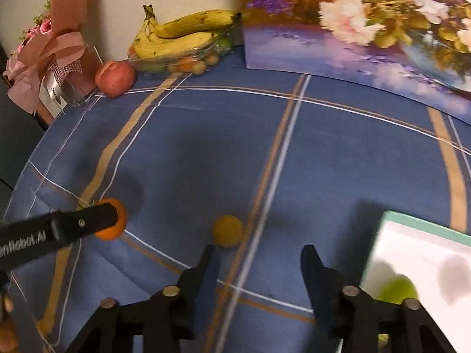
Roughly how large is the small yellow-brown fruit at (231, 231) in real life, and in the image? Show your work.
Physical span ≈ 2.8 cm
Opposite edges: (211, 231), (245, 231)
Span in the image = 245 - 211 = 34 px
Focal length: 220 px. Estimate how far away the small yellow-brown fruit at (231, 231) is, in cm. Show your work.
Depth = focal length · physical span / span in the image = 220 · 2.8 / 34 = 18.1 cm
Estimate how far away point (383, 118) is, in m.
0.225
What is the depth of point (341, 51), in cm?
23.6
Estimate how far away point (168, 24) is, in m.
0.276
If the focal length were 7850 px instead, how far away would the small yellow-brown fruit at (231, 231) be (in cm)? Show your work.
Depth = focal length · physical span / span in the image = 7850 · 2.8 / 34 = 646.5 cm
